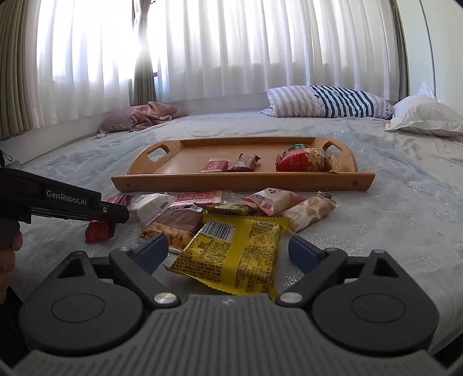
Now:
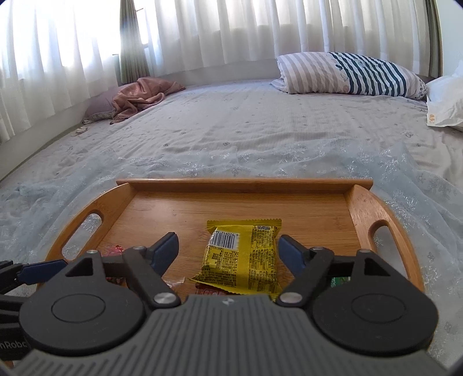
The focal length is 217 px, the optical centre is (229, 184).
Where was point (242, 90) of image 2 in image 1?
[238, 115]
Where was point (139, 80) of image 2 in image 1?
[150, 103]
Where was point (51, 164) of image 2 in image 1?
[83, 150]
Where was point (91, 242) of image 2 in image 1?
[163, 158]
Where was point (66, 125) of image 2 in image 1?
[84, 132]
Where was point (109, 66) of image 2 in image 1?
[124, 87]
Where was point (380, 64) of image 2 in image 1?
[352, 93]
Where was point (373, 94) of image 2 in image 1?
[345, 116]
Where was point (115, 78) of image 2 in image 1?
[128, 99]
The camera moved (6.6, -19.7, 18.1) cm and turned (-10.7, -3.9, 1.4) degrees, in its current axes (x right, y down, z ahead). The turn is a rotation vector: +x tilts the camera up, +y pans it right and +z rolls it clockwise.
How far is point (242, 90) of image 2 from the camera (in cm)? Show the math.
Same point in image 1: (238, 115)
Lens distortion: too large to triangulate
Depth by eye ≈ 105.0 cm
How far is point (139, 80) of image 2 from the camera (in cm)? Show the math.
Same point in image 1: (150, 103)
Lens distortion: too large to triangulate
Depth by eye ≈ 121.2 cm
